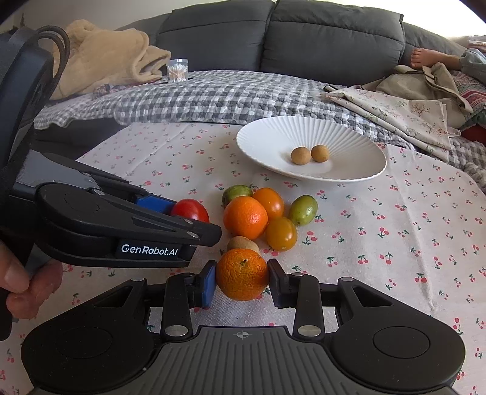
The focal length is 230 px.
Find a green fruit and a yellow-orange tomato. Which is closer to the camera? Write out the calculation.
Green fruit: at (302, 211), depth ≈ 21.8 cm
Yellow-orange tomato: at (281, 235), depth ≈ 19.5 cm
Depths: 19.5 < 21.8
Closer: yellow-orange tomato
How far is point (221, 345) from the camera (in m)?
0.05
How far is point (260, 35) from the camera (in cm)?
77.5
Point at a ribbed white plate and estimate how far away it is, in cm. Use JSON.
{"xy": [267, 140], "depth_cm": 33.7}
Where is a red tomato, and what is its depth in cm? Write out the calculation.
Location: (189, 209)
Edge pixels: (174, 205), (207, 212)
Size in pixels = √((207 − 174)² + (212 − 205)²) = 34 px
True size ≈ 2.8 cm
Distance from the camera = focal length × true size ÷ size in pixels = 230 × 2.8 ÷ 34 = 18.9 cm
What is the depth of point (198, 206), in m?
0.18
